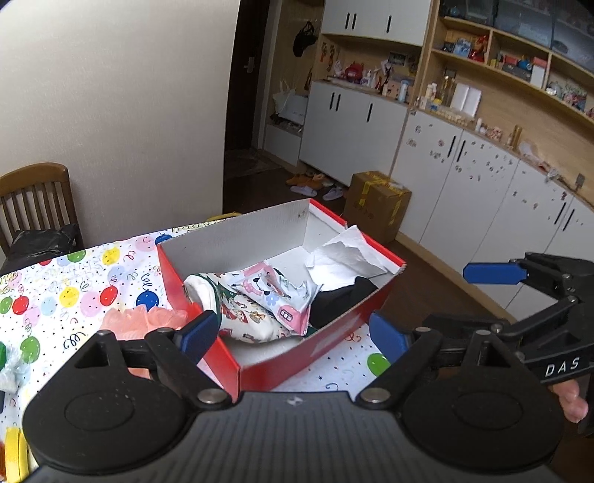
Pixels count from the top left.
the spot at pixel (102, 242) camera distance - 107.5 cm
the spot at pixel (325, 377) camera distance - 33.9 cm
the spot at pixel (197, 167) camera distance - 121.5 cm
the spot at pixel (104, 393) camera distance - 5.0 cm
